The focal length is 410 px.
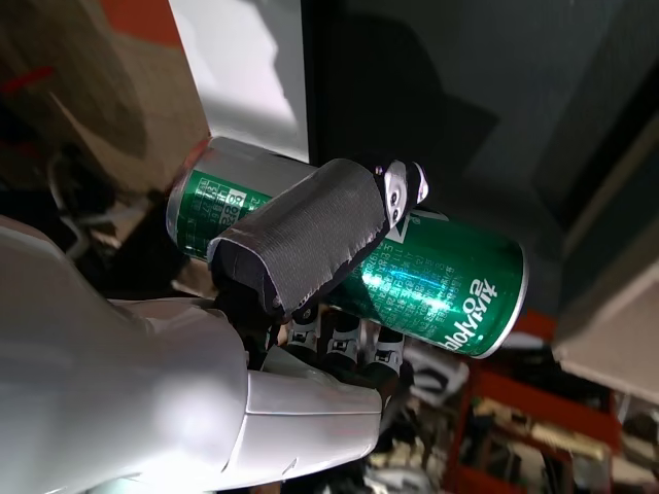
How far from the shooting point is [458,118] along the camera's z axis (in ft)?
0.83

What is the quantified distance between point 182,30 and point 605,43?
25.7cm

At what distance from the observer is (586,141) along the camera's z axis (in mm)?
234

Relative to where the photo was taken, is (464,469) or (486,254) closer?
(486,254)

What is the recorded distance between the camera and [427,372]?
1.35 metres

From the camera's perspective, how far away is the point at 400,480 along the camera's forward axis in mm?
1744

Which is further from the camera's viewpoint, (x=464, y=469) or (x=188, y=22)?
(x=464, y=469)

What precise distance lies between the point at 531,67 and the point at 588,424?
4.084ft

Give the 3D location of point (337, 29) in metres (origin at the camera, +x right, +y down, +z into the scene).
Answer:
(0.002, -0.130, 0.237)

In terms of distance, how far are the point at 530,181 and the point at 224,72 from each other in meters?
0.23

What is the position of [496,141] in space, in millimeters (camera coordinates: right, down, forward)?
(104, -69, 257)

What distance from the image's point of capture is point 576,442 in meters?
1.14

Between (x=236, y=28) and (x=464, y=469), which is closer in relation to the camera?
(x=236, y=28)

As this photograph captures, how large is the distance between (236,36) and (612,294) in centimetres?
26.7

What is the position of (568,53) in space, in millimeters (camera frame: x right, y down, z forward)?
(118, -99, 201)

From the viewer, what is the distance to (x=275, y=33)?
0.833ft

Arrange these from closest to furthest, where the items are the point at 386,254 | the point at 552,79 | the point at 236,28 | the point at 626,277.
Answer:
the point at 386,254, the point at 626,277, the point at 552,79, the point at 236,28

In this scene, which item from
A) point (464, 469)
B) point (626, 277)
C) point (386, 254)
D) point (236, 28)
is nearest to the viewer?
point (386, 254)

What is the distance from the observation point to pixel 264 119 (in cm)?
31.7

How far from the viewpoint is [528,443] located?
1312mm

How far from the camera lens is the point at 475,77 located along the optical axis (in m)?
0.23

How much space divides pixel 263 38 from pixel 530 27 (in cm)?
15.8

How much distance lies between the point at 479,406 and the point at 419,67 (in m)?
1.27
